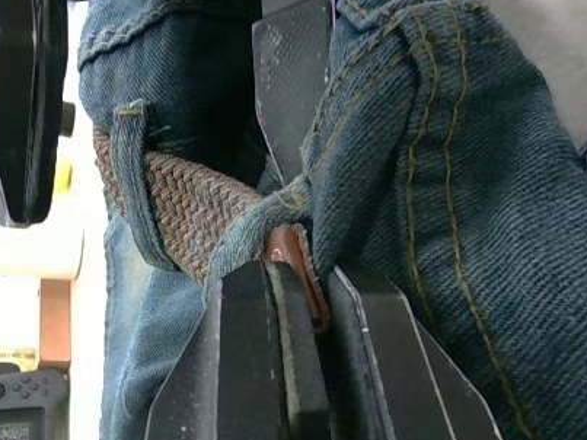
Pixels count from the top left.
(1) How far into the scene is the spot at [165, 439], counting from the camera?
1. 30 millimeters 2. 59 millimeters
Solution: 2. 59 millimeters
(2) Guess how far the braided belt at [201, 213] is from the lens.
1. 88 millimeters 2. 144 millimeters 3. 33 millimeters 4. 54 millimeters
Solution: 2. 144 millimeters
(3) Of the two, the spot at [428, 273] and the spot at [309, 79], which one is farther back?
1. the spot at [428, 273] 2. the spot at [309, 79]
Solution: 2. the spot at [309, 79]
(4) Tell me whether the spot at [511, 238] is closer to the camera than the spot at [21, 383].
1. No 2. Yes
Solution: 2. Yes
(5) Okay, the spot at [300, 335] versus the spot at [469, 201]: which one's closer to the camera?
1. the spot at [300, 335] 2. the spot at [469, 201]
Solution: 1. the spot at [300, 335]
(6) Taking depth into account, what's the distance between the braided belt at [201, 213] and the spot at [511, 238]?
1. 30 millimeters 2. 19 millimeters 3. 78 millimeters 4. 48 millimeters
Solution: 3. 78 millimeters
